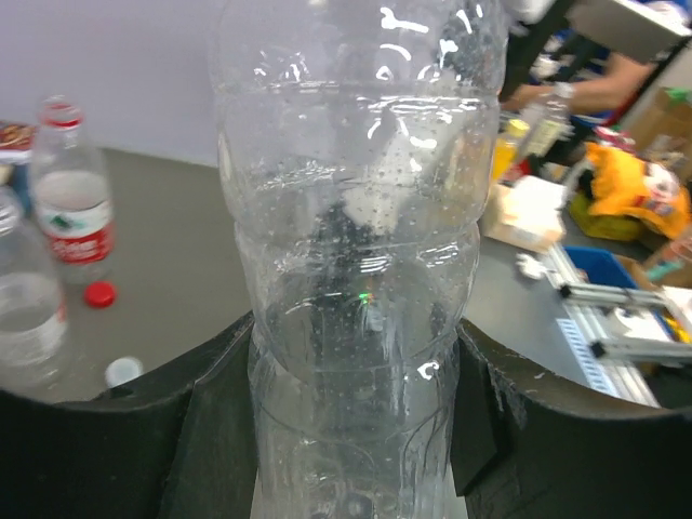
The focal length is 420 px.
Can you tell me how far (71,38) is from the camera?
0.592 m

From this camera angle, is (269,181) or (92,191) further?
(92,191)

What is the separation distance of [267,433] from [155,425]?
0.049 m

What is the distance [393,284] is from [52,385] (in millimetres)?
469

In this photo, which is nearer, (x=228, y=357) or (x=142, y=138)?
(x=228, y=357)

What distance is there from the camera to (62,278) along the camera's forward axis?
49.2 cm

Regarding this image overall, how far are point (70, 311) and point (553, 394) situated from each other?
0.536 m

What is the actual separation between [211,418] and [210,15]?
0.662 metres

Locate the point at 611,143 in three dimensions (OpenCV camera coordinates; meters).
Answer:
(1.396, -0.629, 2.247)

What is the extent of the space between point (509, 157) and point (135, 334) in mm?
630

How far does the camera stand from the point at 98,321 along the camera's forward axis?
479 millimetres

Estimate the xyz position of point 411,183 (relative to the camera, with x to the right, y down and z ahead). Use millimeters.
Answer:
(12, -16, 86)

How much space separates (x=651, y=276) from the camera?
2.150 m

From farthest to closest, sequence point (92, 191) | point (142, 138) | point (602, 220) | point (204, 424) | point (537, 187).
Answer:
point (602, 220) > point (537, 187) > point (142, 138) > point (92, 191) > point (204, 424)

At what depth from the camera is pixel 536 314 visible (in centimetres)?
73.3

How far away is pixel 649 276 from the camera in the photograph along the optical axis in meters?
2.159

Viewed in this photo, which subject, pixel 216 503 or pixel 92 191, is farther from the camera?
pixel 92 191

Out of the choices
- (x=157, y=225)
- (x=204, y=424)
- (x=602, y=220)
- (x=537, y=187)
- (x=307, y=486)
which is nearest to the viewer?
(x=204, y=424)

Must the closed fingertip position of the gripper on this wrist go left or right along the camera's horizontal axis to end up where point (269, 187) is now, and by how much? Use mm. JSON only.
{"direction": "left", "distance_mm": 18}

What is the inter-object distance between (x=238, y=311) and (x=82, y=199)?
0.728ft

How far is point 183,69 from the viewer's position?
2.114ft

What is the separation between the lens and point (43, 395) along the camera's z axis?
0.413m

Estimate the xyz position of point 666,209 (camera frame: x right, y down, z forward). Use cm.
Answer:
(170.2, -27.6, 225.6)

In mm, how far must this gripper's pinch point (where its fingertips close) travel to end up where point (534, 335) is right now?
632

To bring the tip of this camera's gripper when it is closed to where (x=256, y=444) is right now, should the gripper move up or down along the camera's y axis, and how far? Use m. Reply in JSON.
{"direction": "down", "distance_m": 0.031}

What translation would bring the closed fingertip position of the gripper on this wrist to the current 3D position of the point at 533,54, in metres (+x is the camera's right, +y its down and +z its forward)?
(0.178, -0.222, 0.262)

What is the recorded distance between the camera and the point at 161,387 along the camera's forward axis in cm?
7.8
